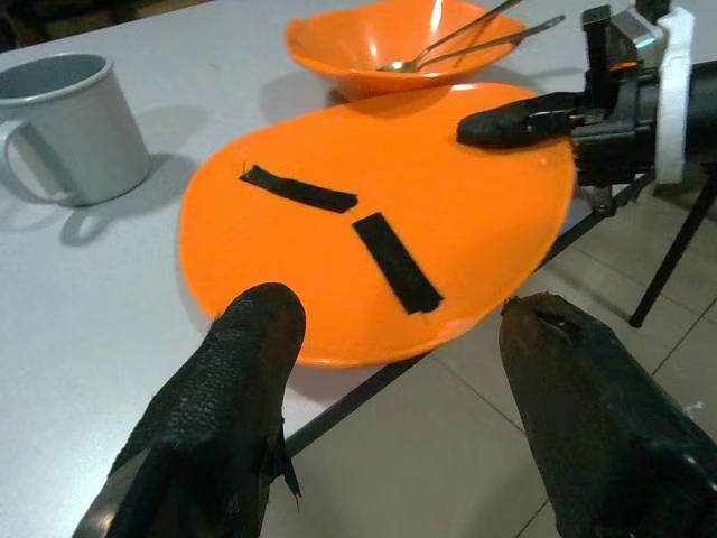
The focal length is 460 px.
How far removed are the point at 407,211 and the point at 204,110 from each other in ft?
0.843

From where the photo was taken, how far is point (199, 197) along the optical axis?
284 mm

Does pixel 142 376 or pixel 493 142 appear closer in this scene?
pixel 142 376

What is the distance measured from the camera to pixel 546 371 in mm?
79

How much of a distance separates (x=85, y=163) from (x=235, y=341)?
29.6 cm

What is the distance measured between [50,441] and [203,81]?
15.00 inches

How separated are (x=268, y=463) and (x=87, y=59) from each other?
13.91 inches

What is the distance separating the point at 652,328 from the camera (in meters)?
0.961

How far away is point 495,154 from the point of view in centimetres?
27.5

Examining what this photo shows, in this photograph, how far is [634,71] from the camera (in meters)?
0.225

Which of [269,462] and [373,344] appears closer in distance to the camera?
[269,462]

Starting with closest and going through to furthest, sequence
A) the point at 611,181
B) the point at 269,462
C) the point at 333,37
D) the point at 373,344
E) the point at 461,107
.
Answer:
the point at 269,462
the point at 373,344
the point at 611,181
the point at 461,107
the point at 333,37

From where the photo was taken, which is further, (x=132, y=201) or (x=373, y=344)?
(x=132, y=201)

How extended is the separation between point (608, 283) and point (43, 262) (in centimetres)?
110.4

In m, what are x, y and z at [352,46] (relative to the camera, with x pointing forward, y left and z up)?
(0.401, 0.007, 0.198)

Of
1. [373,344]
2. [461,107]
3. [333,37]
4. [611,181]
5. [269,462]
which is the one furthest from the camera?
[333,37]

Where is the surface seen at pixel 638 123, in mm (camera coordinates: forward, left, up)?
(217, -133, 70)

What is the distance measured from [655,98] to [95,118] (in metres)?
0.322

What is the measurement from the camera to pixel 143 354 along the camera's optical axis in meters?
0.226

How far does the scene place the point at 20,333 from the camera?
0.244 m

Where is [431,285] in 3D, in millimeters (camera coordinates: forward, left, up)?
(217, -34, -7)

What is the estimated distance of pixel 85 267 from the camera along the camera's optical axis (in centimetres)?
27.7

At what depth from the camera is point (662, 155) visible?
0.700ft
